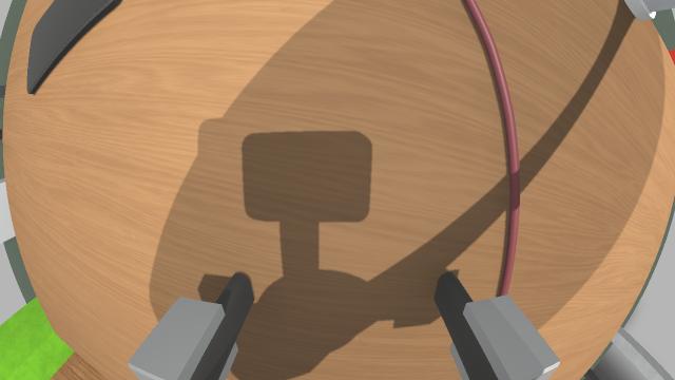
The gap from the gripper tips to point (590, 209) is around 0.161 m.
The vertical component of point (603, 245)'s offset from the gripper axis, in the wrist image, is 0.004 m up.
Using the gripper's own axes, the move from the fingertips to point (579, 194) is 0.138 m to the right, 0.044 m up and 0.005 m forward.
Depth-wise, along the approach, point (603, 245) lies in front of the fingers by 0.005 m.
